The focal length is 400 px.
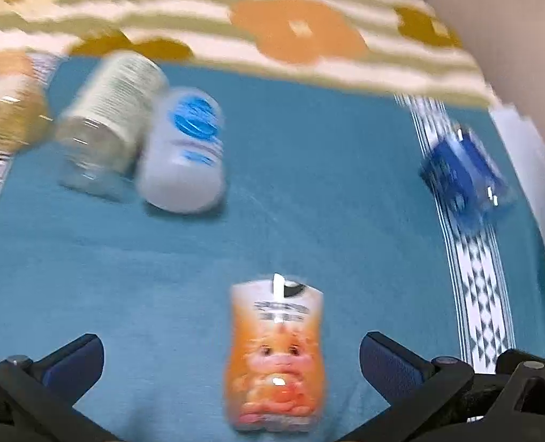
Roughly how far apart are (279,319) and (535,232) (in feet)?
1.099

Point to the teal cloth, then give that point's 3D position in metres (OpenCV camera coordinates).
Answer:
[293, 196], at (0.017, -0.020, 0.328)

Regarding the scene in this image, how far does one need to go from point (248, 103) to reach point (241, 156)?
6.9cm

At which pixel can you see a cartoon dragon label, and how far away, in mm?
(275, 357), 202 mm

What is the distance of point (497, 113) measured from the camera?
471 millimetres

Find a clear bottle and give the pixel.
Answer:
(108, 132)

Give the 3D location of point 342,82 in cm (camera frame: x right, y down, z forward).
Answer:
(13.6, -26.1, 71.3)

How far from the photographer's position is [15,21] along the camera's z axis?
65.6 centimetres

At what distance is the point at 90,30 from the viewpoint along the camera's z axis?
2.215ft

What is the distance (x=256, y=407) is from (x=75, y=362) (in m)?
0.111

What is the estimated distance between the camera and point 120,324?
247 mm

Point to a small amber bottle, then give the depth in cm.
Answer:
(14,105), 26.0 cm

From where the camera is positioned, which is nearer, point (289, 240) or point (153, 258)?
point (153, 258)

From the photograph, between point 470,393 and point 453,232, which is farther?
point 453,232

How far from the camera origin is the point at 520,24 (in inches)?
33.17

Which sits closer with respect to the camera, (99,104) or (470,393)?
(470,393)

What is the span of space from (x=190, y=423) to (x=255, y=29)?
739 millimetres

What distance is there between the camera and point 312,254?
30.6 cm

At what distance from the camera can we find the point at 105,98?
0.859ft

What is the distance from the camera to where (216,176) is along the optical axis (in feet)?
0.877

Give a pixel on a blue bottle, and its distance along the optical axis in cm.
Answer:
(463, 170), 32.3 cm

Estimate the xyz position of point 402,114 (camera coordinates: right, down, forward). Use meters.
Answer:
(0.146, -0.119, 0.418)

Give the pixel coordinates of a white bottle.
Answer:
(185,154)
